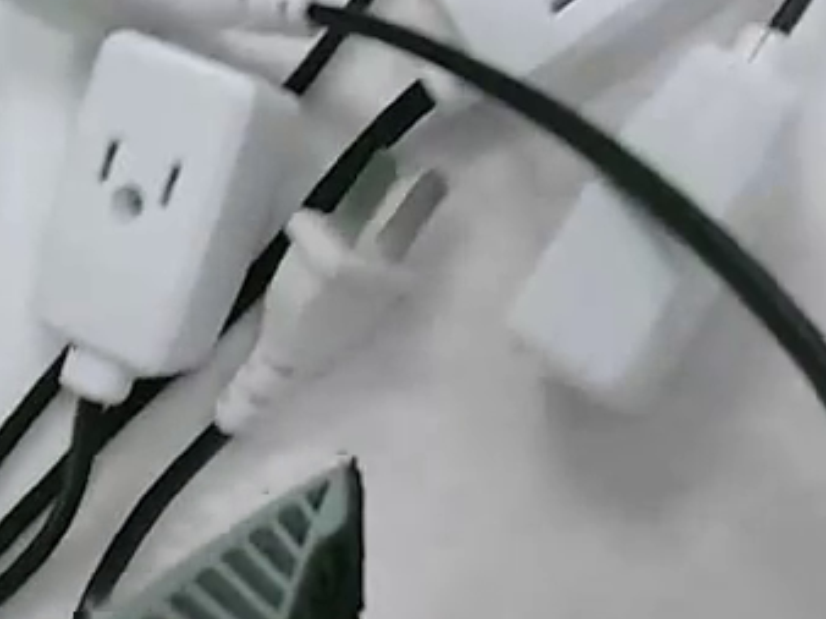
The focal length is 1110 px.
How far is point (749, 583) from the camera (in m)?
0.15
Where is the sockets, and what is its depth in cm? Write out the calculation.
Location: (145, 189)
Edges: (125, 372), (212, 61)
Size in pixels = √((212 − 125)² + (372 − 61)²) = 323 px
Physical size ≈ 4.7 cm
Depth = focal length × physical size ÷ size in pixels = 1110 × 4.7 ÷ 323 = 16.2 cm
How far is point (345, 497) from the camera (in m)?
0.12
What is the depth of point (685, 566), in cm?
15.7
